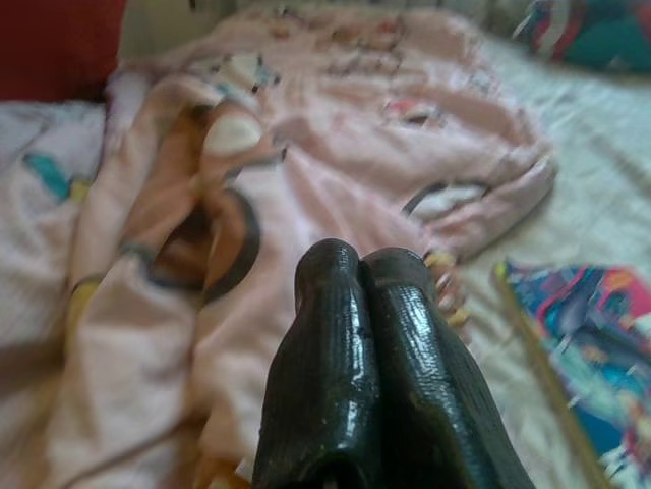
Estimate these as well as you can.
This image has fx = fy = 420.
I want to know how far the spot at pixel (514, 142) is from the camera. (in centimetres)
56.9 centimetres from the camera.
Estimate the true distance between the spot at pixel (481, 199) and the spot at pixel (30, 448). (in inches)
They're about 16.2 inches apart.
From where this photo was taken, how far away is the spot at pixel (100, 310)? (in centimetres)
21.1 centimetres, roughly.
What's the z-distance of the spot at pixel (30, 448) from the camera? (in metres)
I'd say 0.222 metres.
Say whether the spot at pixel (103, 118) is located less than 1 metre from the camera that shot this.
Yep
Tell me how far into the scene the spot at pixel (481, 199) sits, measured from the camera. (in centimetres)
42.2 centimetres from the camera.
